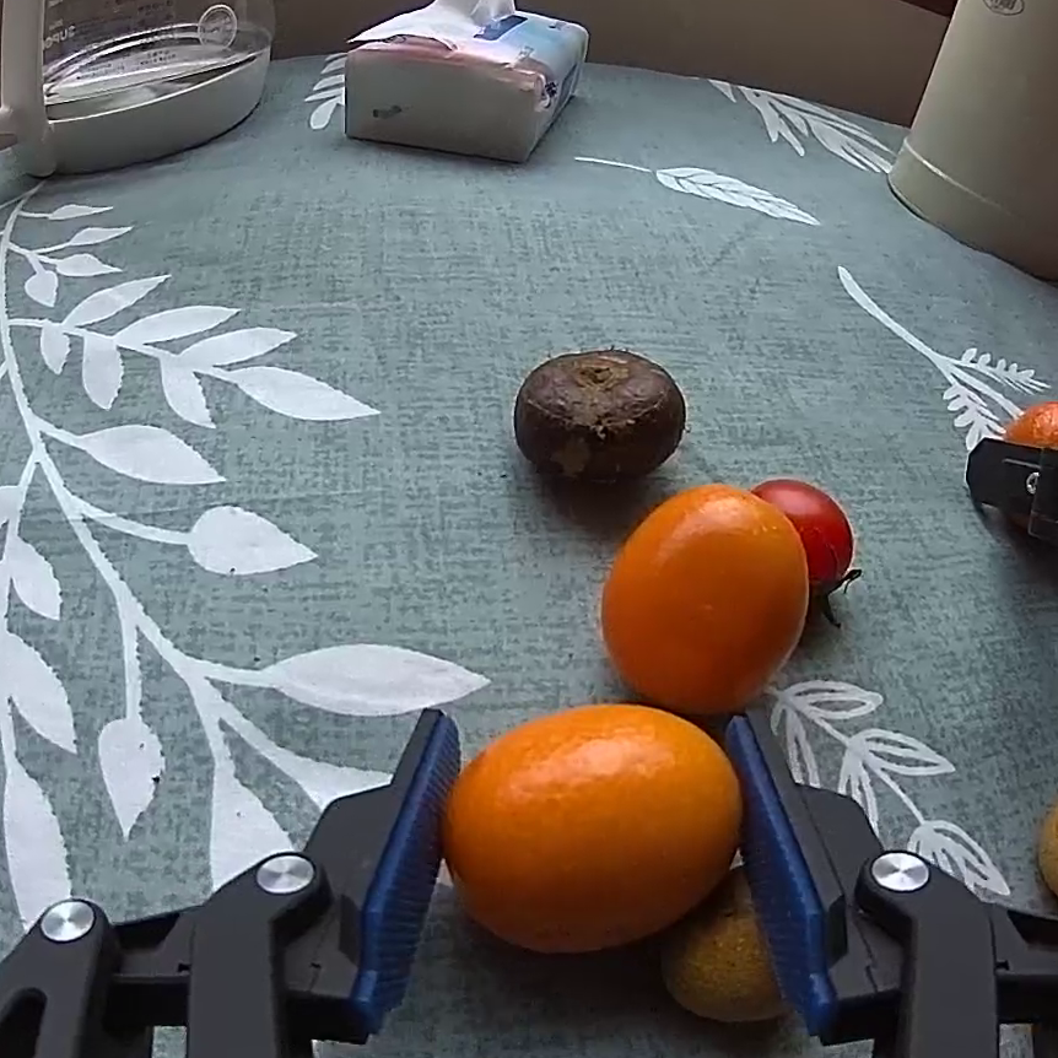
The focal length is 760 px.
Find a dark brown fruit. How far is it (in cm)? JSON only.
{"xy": [590, 416], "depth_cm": 16.4}
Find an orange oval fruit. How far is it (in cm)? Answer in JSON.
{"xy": [590, 826], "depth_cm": 9.3}
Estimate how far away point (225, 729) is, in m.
0.123
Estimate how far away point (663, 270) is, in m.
0.249
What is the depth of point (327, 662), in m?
0.137
